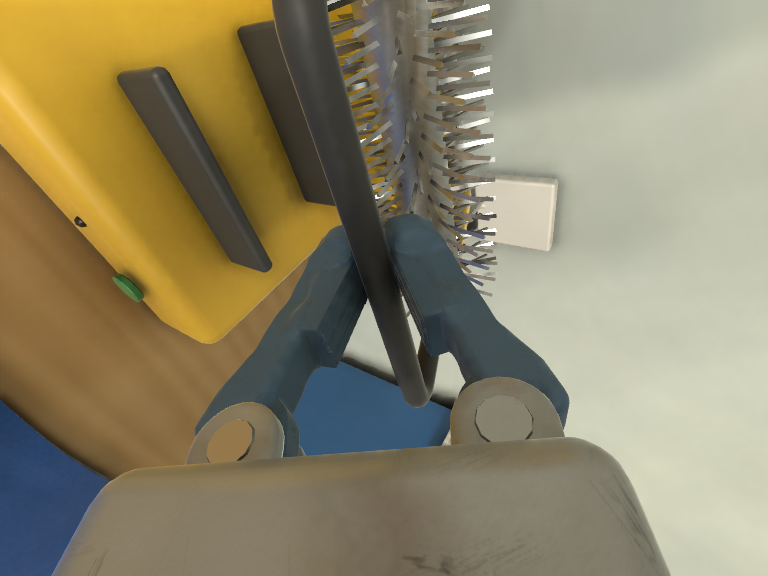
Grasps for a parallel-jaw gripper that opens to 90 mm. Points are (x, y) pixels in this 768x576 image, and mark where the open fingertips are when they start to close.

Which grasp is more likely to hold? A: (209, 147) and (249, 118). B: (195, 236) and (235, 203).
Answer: B

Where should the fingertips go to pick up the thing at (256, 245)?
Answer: [[123, 186], [228, 140]]

